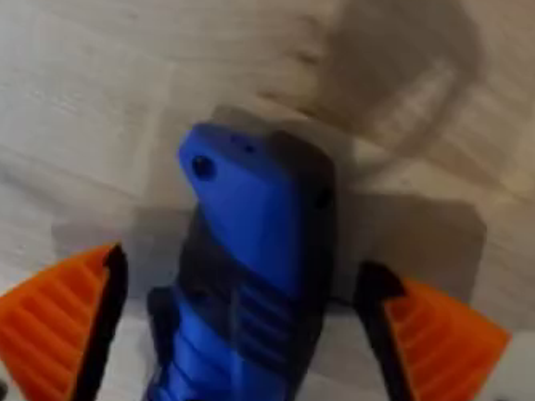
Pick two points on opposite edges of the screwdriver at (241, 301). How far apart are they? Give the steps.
True size ~ 5.7 cm
Opposite edges: (153, 289), (325, 313)
Size in the image = sqrt((325 - 153)**2 + (313 - 289)**2) = 174 px
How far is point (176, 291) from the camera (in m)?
0.18
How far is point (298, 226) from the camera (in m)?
0.16
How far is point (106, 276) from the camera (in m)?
0.18
